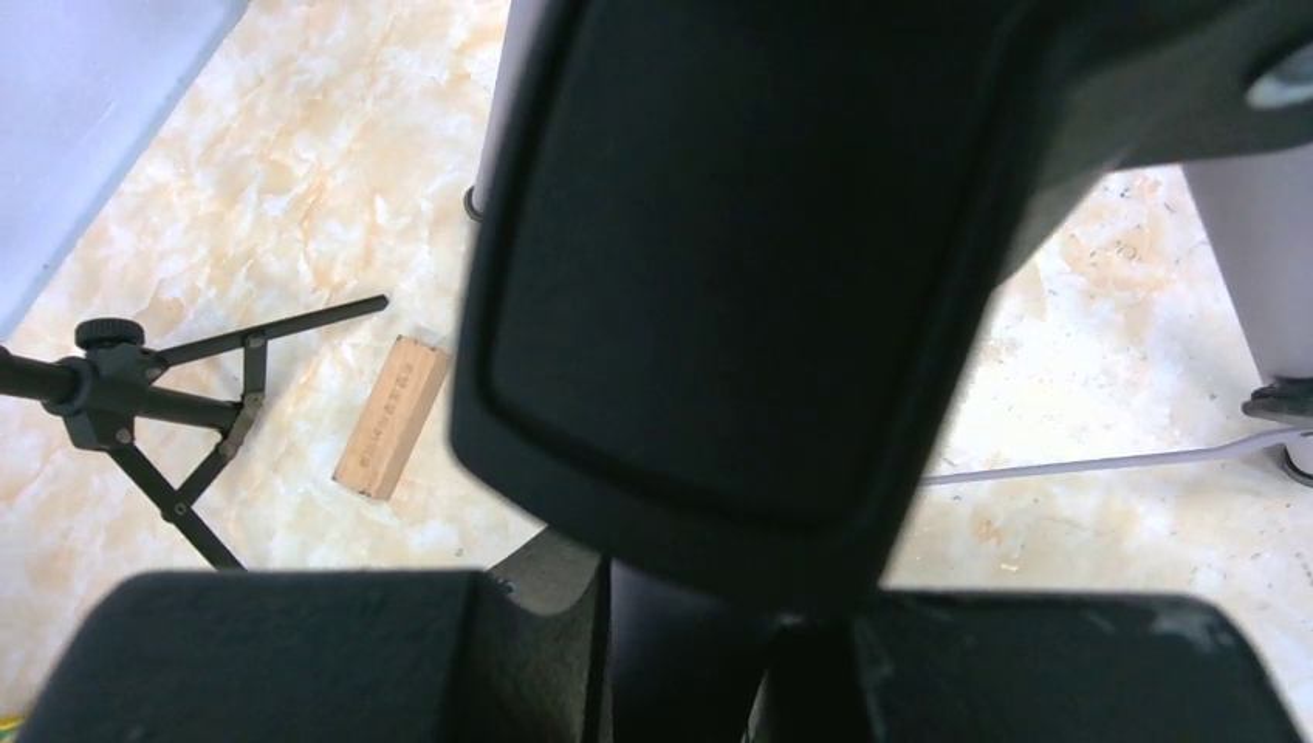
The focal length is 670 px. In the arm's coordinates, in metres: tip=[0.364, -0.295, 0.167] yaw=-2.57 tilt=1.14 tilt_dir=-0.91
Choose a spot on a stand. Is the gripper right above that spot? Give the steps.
Stand: pixel (743, 263)
Going straight down, the gripper lands at: (734, 502)
Error right in the picture ≈ 0.026 m
Error up in the picture ≈ -0.002 m
Picture right, in the arm's axes = (cos(yaw), sin(yaw)) = (cos(-2.57), sin(-2.57)) = (-0.841, -0.541)
Picture up, in the arm's axes = (-sin(yaw), cos(yaw)) = (0.541, -0.841)
Move = error right × picture right + error up × picture up = 0.026 × (-0.841, -0.541) + (-0.002) × (0.541, -0.841) = (-0.023, -0.012) m
Goal = tip + move = (0.364, -0.295) + (-0.023, -0.012) = (0.341, -0.307) m
Length of the move = √((-0.023)² + (-0.012)²) = 0.026 m
Lined up (within 0.02 m)? 0.026 ≥ 0.02, so no
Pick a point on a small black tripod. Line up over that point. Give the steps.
Small black tripod: pixel (140, 410)
Going straight down, the gripper lands at: (734, 502)
Error right in the picture ≈ -0.235 m
Error up in the picture ≈ 0.034 m
Picture right, in the arm's axes = (cos(yaw), sin(yaw)) = (cos(-2.57), sin(-2.57)) = (-0.841, -0.541)
Picture up, in the arm's axes = (-sin(yaw), cos(yaw)) = (0.541, -0.841)
Move = error right × picture right + error up × picture up = -0.235 × (-0.841, -0.541) + 0.034 × (0.541, -0.841) = (0.216, 0.099) m
Goal = tip + move = (0.364, -0.295) + (0.216, 0.099) = (0.580, -0.196) m
Length of the move = √(0.216² + 0.099²) = 0.238 m
Lined up to begin with (within 0.02 m)? 0.238 ≥ 0.02, so no
